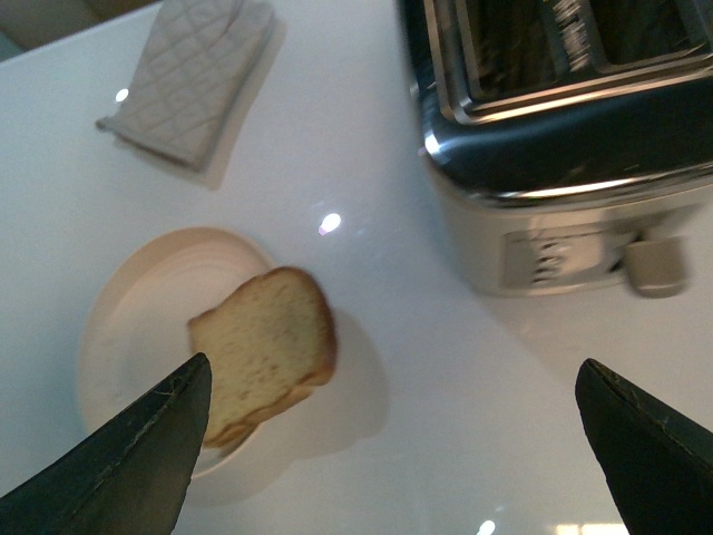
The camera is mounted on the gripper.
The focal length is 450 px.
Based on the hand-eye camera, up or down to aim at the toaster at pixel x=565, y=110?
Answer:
up
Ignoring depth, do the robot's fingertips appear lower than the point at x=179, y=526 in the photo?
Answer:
No
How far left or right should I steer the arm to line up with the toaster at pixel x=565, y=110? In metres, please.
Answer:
right by 0.078
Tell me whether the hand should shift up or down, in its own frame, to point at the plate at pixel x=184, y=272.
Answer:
down
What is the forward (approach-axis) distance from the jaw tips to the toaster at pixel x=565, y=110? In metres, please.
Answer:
0.117
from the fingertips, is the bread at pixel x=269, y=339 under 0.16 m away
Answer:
No
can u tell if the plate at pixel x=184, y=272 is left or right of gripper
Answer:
left
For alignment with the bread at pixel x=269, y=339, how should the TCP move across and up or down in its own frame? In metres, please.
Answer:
left by 0.076; down by 0.145
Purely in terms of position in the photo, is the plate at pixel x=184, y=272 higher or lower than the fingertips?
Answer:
Higher
